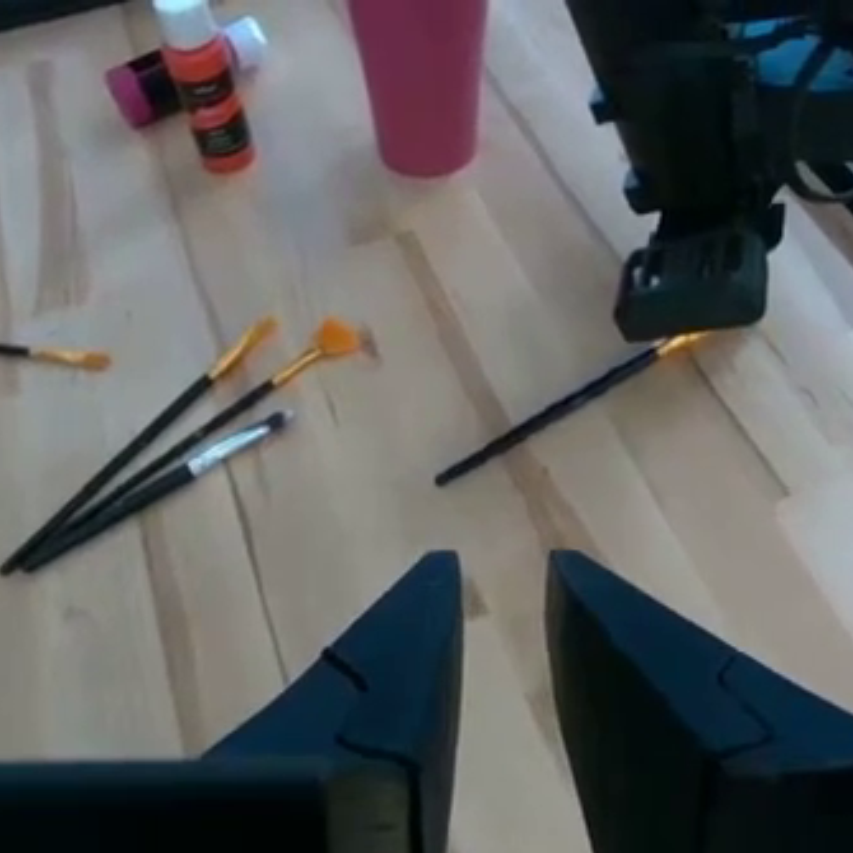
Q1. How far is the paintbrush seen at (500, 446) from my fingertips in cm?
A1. About 27.5 cm straight-line.

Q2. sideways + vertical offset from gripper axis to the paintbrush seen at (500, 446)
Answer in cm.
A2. To line the gripper up with the paintbrush seen at (500, 446) in its own frame, it should move 1.6 cm right and 7.6 cm down.

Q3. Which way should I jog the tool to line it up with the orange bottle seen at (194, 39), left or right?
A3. Left, as far as I can tell.

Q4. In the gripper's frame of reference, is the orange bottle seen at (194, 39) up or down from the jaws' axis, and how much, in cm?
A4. The up/down offset of the orange bottle seen at (194, 39) from the tool axis, in gripper coordinates, is 10.5 cm up.

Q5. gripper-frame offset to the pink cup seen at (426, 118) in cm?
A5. Should be 2.0 cm left, 6.7 cm up and 38.9 cm forward.

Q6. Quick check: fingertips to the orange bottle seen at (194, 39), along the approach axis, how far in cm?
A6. Roughly 37.6 cm ahead of the tips.

